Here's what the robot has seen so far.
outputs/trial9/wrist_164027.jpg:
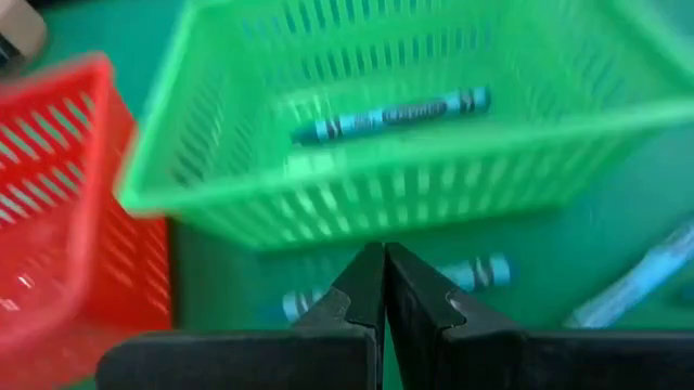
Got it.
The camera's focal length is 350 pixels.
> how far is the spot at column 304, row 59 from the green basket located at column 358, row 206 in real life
9.9cm.
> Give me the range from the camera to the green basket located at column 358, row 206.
11.8cm.
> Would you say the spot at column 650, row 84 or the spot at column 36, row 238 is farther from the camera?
The spot at column 36, row 238.
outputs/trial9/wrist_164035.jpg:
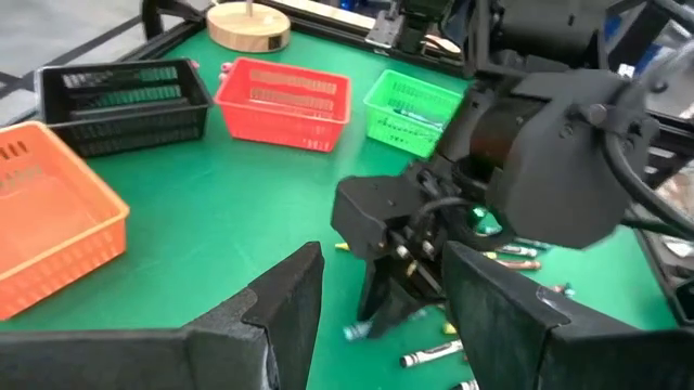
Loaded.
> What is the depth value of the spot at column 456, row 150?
23.9cm.
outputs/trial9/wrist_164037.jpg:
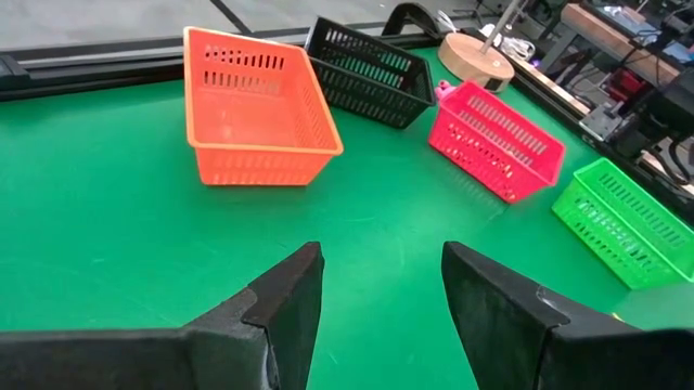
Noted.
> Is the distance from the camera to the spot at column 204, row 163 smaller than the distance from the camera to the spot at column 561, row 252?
Yep.
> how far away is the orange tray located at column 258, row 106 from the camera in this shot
36.6cm.
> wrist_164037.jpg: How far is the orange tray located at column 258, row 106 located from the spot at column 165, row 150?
10.9cm.
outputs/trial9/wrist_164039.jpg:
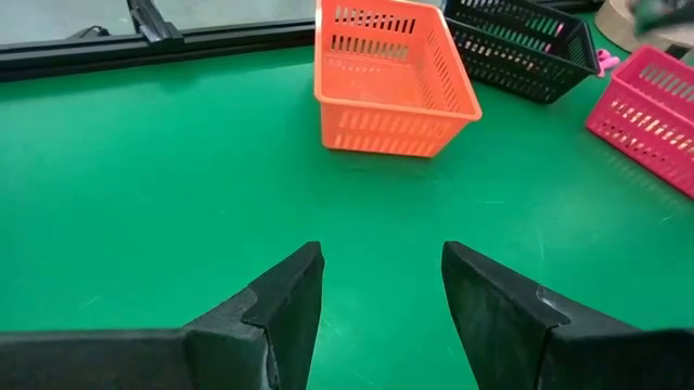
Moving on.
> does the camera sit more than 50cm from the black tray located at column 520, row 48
Nope.
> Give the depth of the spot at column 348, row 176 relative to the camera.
26.2cm.
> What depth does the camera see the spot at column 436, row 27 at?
30.9cm.
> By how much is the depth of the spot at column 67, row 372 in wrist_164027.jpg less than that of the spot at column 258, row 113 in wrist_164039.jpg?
16.4cm.
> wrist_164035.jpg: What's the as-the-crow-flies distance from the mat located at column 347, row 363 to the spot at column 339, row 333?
2.5cm.
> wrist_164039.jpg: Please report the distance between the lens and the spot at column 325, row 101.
22.1cm.
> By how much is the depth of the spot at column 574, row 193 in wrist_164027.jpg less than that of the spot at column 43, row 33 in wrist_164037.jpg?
116.5cm.
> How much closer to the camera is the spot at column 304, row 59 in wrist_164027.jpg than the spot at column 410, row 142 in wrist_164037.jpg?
25.6cm.
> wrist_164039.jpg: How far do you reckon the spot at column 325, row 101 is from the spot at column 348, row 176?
6.2cm.
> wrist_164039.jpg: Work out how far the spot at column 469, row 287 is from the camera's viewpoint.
8.6cm.
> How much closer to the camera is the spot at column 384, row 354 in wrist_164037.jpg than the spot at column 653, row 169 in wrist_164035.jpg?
42.7cm.
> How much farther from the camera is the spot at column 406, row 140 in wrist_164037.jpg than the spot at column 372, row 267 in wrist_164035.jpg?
17.3cm.
